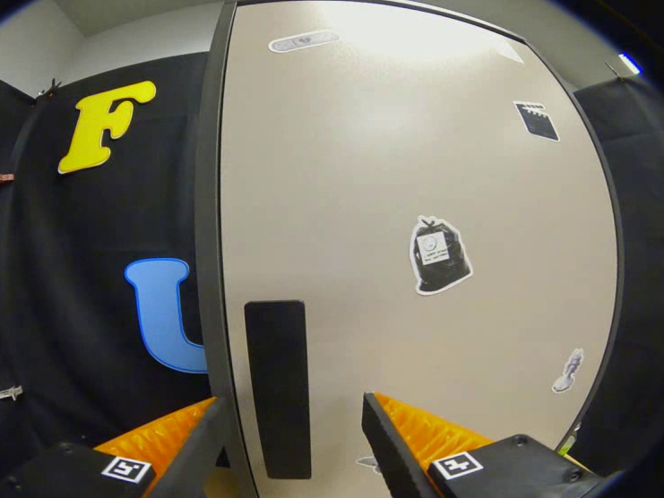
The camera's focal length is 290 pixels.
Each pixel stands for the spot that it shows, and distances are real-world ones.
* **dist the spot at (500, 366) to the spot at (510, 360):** 11 millimetres
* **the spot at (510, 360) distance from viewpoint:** 186 millimetres
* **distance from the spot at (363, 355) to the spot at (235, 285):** 91 millimetres
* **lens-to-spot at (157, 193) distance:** 517 millimetres
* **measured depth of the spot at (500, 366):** 184 millimetres
